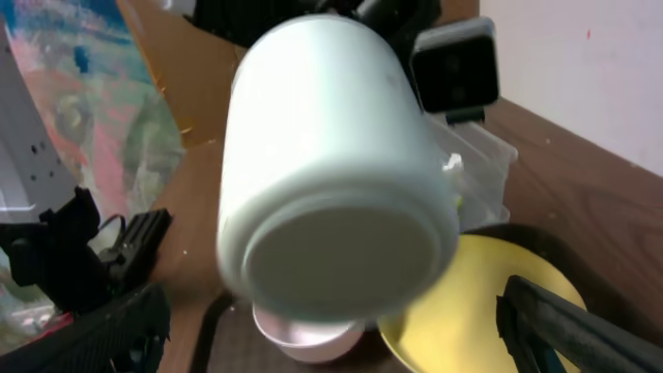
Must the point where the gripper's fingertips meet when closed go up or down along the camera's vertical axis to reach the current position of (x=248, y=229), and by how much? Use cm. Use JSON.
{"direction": "up", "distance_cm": 2.6}

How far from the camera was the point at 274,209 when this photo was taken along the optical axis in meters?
0.07

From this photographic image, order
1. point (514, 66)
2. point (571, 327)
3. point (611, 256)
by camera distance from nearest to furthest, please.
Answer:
point (571, 327)
point (611, 256)
point (514, 66)

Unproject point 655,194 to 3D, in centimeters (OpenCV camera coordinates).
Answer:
(43.0, 1.2, 43.9)

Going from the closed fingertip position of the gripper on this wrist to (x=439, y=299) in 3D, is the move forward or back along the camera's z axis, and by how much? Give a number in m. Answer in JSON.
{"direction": "forward", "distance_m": 0.263}

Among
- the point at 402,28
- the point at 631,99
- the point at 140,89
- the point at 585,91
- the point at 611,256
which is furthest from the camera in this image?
the point at 140,89

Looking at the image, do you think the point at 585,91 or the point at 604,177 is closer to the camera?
the point at 604,177

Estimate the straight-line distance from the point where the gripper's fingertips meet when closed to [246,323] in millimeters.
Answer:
323

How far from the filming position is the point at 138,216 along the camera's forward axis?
2.024 feet

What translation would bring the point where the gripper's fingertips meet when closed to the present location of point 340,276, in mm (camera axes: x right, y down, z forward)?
(3, -14, -16)

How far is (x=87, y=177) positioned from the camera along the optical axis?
3.271 feet

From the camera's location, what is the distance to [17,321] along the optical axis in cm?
37.6

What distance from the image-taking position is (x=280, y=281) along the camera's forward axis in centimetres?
7.8

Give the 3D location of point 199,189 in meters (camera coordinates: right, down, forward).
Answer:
(-0.272, 0.009, 0.708)

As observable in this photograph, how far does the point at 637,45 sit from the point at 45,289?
79.8 cm

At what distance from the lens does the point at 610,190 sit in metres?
0.46

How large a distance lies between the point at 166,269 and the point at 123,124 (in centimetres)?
65.7

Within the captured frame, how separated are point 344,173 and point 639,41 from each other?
0.59 meters

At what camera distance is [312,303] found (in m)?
0.08

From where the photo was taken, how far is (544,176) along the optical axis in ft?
1.70

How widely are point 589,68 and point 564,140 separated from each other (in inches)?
4.94

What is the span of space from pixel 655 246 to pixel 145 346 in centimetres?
49.8

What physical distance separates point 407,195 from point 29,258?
43.6 centimetres

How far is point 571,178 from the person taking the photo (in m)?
0.50

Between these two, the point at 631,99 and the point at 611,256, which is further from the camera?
the point at 631,99

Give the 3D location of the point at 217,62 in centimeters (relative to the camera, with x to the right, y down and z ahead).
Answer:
(-27.7, -30.5, 83.4)

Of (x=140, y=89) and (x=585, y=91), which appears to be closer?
(x=585, y=91)
